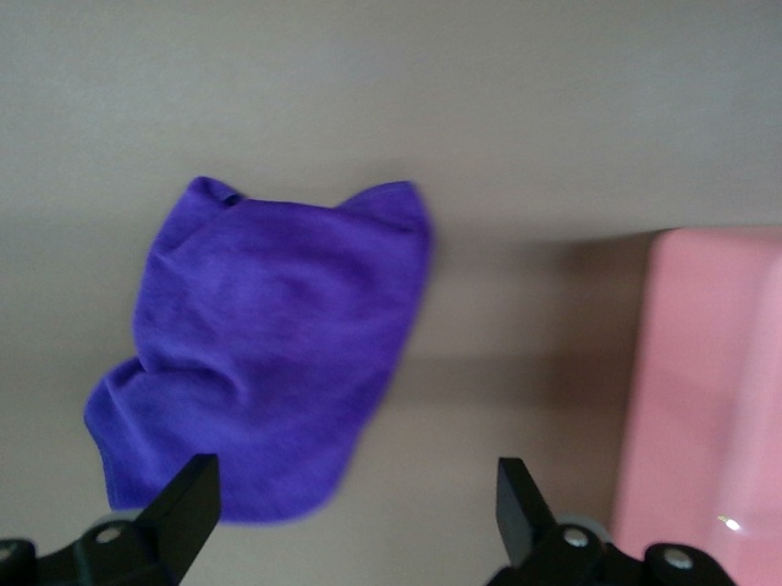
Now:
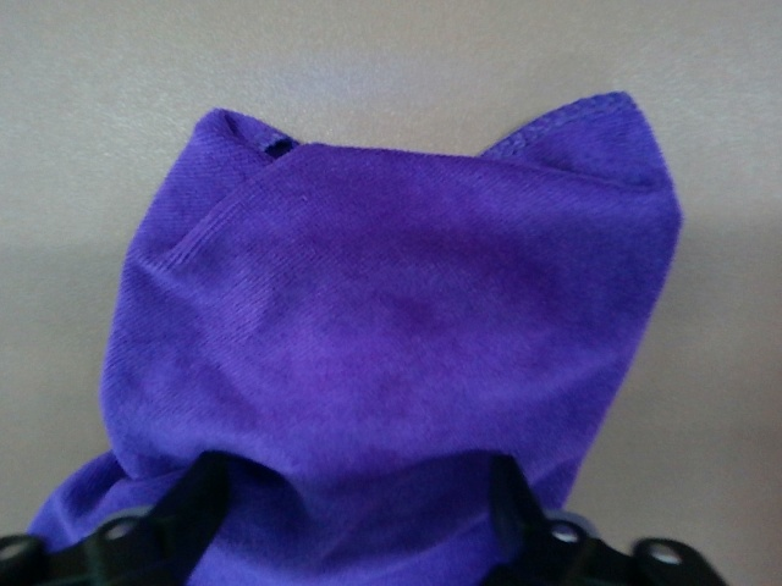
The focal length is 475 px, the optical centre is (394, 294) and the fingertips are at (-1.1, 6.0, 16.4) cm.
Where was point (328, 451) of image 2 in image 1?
[252, 355]
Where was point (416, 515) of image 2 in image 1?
[301, 396]
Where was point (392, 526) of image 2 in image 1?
[289, 401]
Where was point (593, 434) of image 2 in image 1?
[394, 353]
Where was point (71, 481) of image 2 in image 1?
[113, 370]
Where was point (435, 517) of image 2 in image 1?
[311, 395]
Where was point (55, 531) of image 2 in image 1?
[106, 397]
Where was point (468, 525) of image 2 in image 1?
[329, 400]
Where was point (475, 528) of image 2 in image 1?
[332, 401]
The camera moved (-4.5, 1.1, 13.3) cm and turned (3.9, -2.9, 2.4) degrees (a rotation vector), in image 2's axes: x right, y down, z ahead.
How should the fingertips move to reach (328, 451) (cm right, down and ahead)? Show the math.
In image 1: (252, 355)
Lens distortion: small
With the camera's turn undone = (252, 355) rotated by (-3.9, 2.9, -2.4) degrees = (280, 393)
Parallax in y = 393 - 451 = -58 px
Pixels from centre = 393 - 294 = 99 px
Depth = (focal length * move down - pixels from centre * move ahead) / parallax = (475 * 1.1 - 99 * 13.3) / (-58) = (522.5 - 1316.7) / (-58) = -794.2 / (-58) = 13.7 cm
Right of the camera = (x - centre x) * depth / focal length = (328 - 394) * 13.7 / 475 = -1.9 cm
Down from the camera = (y - centre y) * depth / focal length = (451 - 294) * 13.7 / 475 = 4.5 cm
From the fingertips = (right, down, depth) - fingertips = (-1.9, 4.5, 13.7) - (-1.1, 6.0, 16.4) = (-0.8, -1.5, -2.7) cm
Between the fingers? maybe
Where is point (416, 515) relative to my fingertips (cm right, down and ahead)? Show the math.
In image 1: (301, 396)
Lens distortion: small
With the camera's turn undone = (301, 396) rotated by (-3.9, 2.9, -2.4) degrees = (329, 433)
Parallax in x = 329 - 416 = -87 px
Pixels from centre = 329 - 394 = -65 px
Depth = (focal length * move right - pixels from centre * move ahead) / parallax = (475 * (-4.5) - (-65) * 13.3) / (-87) = (-2137.5 - (-864.5)) / (-87) = -1273 / (-87) = 14.6 cm
Right of the camera = (x - centre x) * depth / focal length = (416 - 394) * 14.6 / 475 = 0.7 cm
Down from the camera = (y - centre y) * depth / focal length = (515 - 294) * 14.6 / 475 = 6.8 cm
From the fingertips = (right, down, depth) - fingertips = (0.7, 6.8, 14.6) - (-1.1, 6.0, 16.4) = (1.8, 0.8, -1.8) cm
Between the fingers? yes
